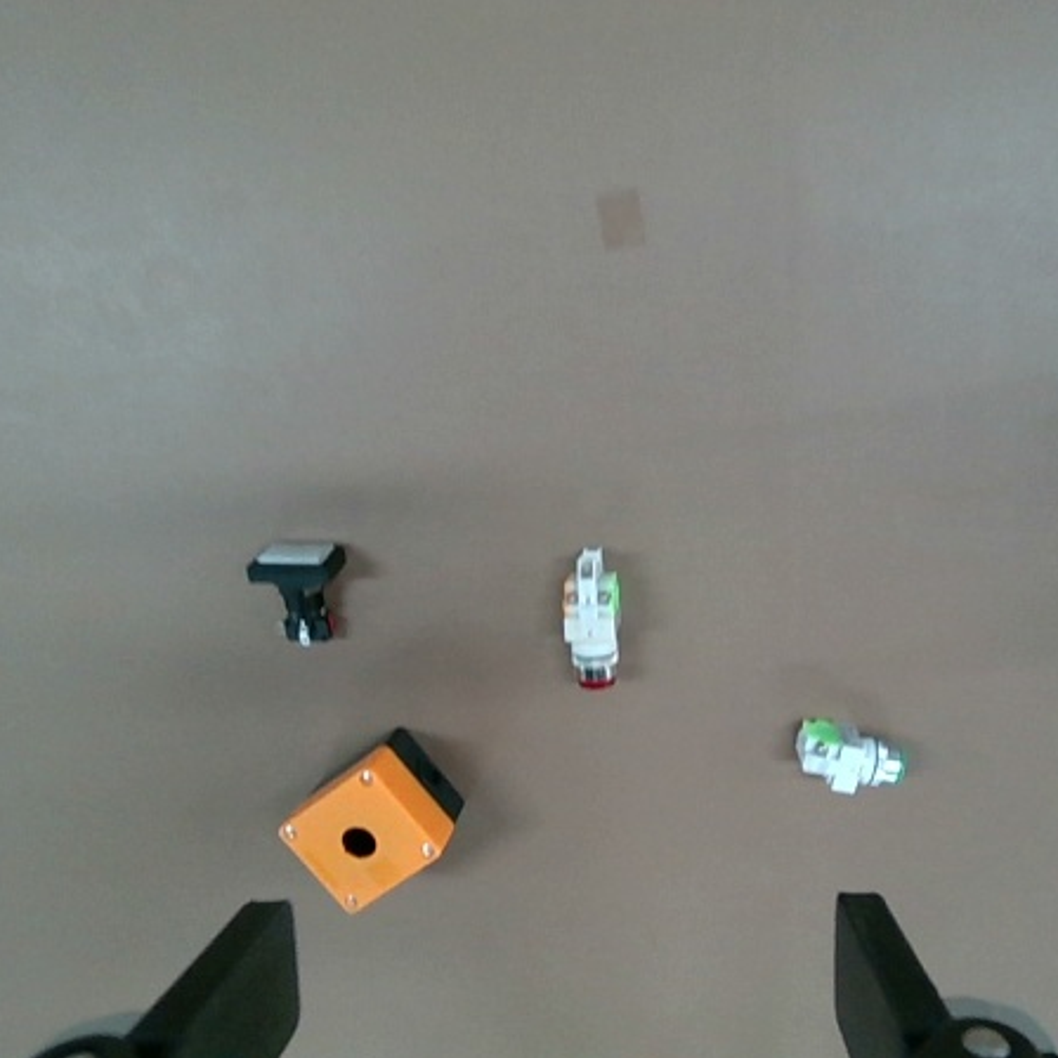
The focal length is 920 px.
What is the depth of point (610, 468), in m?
0.548
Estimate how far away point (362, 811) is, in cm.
54.6
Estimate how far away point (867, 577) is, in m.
0.554
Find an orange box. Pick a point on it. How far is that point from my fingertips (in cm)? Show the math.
Where the fingertips would meet: at (571, 918), depth ≈ 16.4 cm
Orange box: at (381, 820), depth ≈ 54.5 cm
Ahead = object depth - fingertip depth = 54.5 - 16.4 = 38.1 cm
Right of the fingertips ≈ -13.7 cm
Down from the fingertips ≈ 8.6 cm
Distance = √(ahead² + right² + down²) = √(38.1² + (-13.7)² + 8.6²) = 41.4 cm
